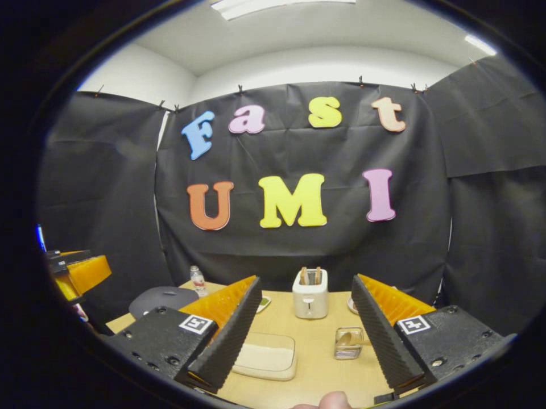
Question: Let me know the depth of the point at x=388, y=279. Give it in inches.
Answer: about 31.4 inches

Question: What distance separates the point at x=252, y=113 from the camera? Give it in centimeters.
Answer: about 107.9 centimeters

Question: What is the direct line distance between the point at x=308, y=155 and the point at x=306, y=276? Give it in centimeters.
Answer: about 71.8 centimeters

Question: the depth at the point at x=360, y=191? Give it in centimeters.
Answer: about 88.4 centimeters

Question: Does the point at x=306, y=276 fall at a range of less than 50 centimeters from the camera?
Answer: no

